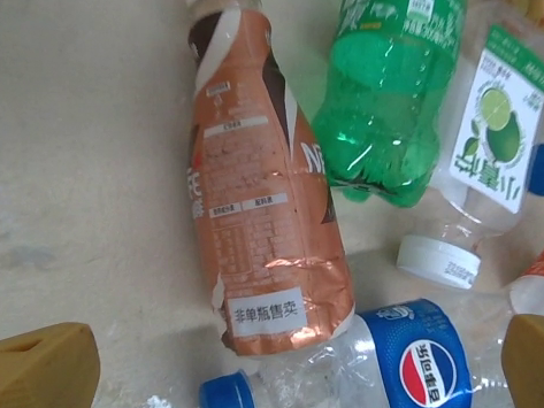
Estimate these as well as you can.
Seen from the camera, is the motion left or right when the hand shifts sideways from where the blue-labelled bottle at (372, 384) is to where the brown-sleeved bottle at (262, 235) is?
Left
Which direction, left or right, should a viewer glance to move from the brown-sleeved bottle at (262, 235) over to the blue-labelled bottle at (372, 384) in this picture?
Right
